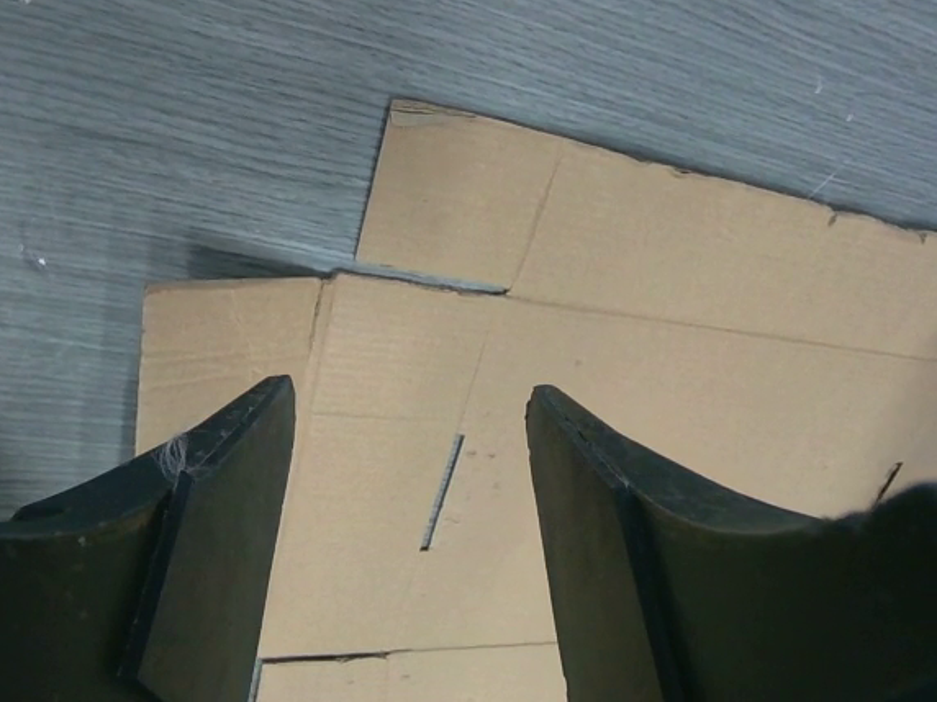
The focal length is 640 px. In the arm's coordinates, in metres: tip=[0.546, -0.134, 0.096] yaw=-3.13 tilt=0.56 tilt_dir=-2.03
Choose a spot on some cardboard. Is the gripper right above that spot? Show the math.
Cardboard: at (749, 329)
Where the gripper would land: (343, 278)
Error right in the picture ≈ 0.174 m
Error up in the picture ≈ -0.036 m
Picture right, in the arm's axes = (cos(yaw), sin(yaw)) = (cos(-3.13), sin(-3.13)) = (-1.000, -0.012)
Picture up, in the arm's axes = (-sin(yaw), cos(yaw)) = (0.012, -1.000)
Move = error right · picture right + error up · picture up = 0.174 · (-1.000, -0.012) + (-0.036) · (0.012, -1.000) = (-0.174, 0.034) m
New position = tip + move = (0.546, -0.134) + (-0.174, 0.034) = (0.372, -0.100) m
Length of the move = √((-0.174)² + 0.034²) = 0.177 m
Lined up (within 0.02 m)? 0.177 ≥ 0.02, so no
